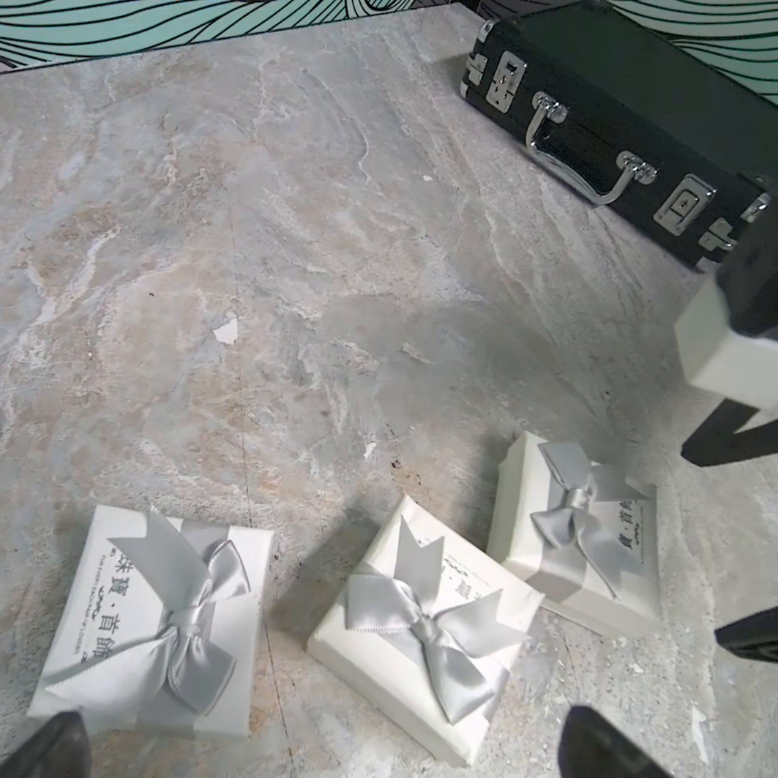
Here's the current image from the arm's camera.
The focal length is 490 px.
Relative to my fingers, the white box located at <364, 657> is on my right.
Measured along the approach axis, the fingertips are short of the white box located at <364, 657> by 7 cm.
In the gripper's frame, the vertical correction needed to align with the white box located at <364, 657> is 7 cm down.
